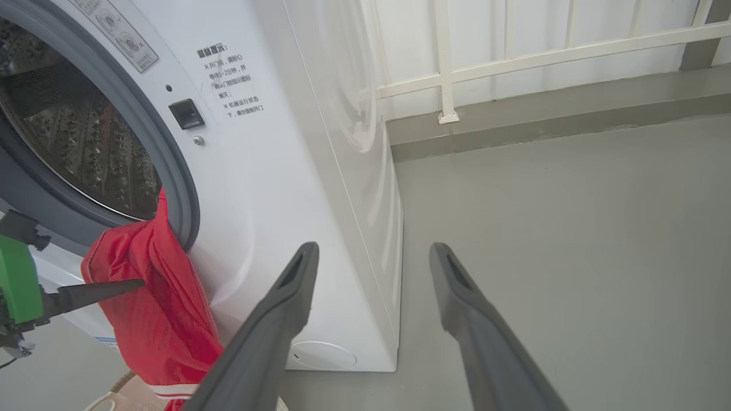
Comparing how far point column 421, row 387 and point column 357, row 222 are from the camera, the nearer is point column 357, row 222.
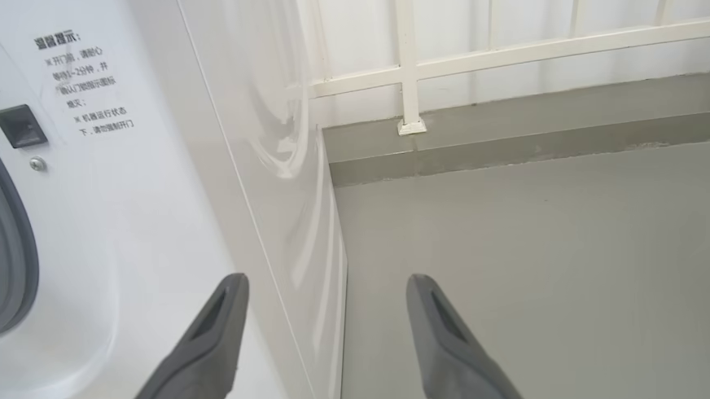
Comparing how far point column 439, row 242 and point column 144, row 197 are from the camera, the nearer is point column 144, row 197.
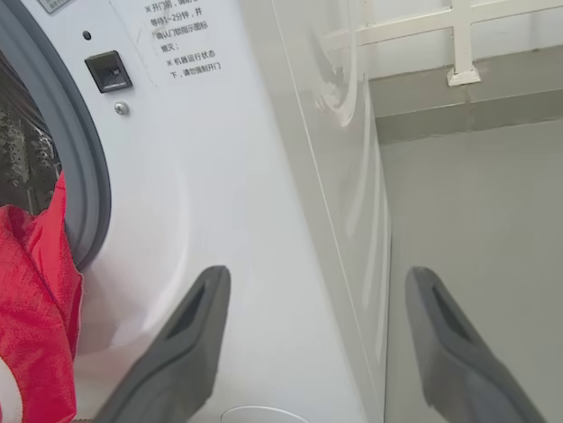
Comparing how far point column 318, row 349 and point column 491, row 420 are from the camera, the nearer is point column 491, row 420.
